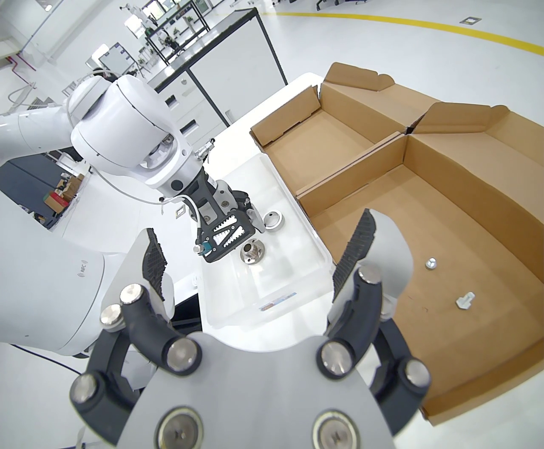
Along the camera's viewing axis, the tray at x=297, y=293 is 30 centimetres out.
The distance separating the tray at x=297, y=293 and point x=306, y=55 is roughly 295 centimetres.
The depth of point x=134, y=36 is 410 centimetres.
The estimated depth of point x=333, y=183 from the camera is 36 centimetres.
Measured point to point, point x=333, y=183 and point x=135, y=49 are 600 centimetres apart.
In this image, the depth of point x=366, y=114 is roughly 42 centimetres.
